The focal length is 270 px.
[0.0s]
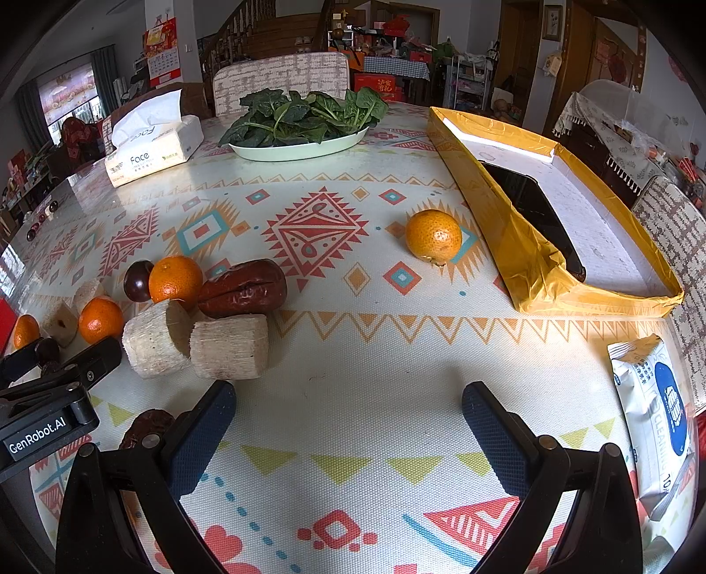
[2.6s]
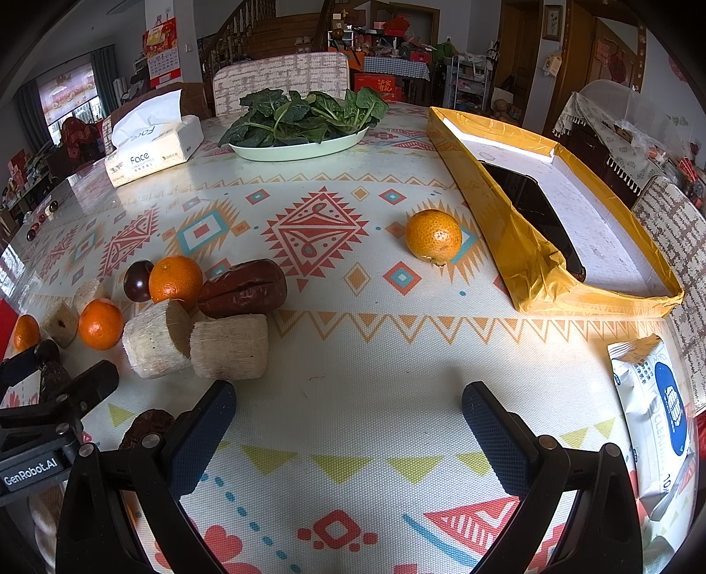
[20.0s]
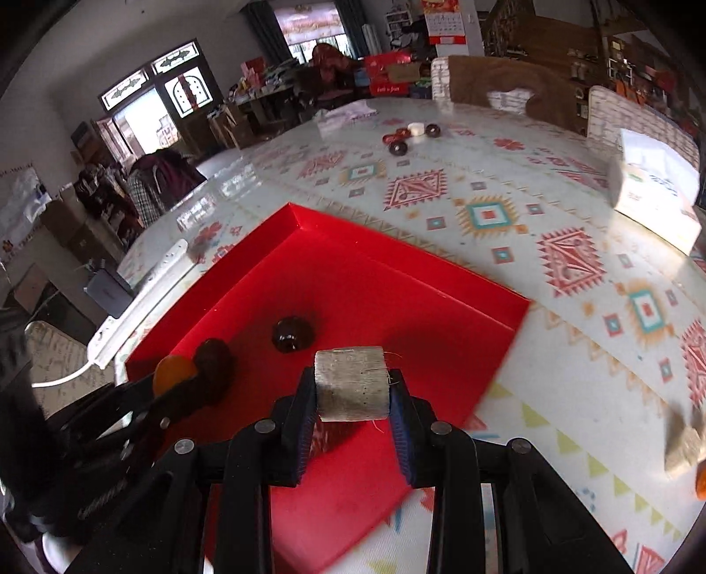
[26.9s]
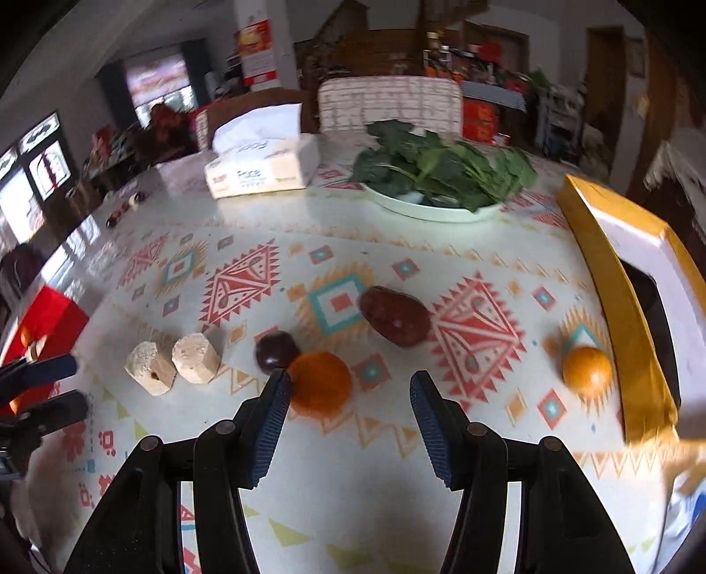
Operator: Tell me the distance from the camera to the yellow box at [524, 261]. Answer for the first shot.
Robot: I'd say 12.7cm.
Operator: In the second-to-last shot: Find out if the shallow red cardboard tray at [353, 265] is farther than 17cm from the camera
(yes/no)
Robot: yes
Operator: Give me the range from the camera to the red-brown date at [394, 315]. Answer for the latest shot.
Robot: I'd say 14.5cm.
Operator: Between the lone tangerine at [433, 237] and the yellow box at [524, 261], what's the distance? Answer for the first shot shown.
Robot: About 5.5cm.
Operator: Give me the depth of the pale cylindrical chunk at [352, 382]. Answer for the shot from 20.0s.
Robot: 10.6cm, roughly.
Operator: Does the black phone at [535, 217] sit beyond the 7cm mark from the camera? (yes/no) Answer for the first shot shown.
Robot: yes
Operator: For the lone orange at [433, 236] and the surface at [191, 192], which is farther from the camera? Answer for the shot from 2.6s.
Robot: I think the surface at [191, 192].
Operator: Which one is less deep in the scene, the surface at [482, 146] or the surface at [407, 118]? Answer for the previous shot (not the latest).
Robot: It's the surface at [482, 146].
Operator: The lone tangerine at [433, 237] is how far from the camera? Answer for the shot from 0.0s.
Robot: About 14.0cm.
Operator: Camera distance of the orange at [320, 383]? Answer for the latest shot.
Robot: Estimated at 12.0cm.
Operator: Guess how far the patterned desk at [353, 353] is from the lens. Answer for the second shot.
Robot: It's roughly 12.7cm from the lens.
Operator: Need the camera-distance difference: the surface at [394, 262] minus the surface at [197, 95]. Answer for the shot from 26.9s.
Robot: Approximately -339.6cm.
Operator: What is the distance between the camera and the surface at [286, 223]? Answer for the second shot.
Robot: I'd say 18.6cm.
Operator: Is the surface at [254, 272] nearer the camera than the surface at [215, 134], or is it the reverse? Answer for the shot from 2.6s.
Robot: The surface at [254, 272] is closer to the camera.
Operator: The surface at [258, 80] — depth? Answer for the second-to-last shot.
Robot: About 272.2cm from the camera.
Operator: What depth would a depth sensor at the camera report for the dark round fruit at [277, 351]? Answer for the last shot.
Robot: It's 14.2cm away.
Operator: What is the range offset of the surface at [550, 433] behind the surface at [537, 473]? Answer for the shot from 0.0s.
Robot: 4.7cm farther.
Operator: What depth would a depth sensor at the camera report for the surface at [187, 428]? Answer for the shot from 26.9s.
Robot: Its depth is about 13.5cm.
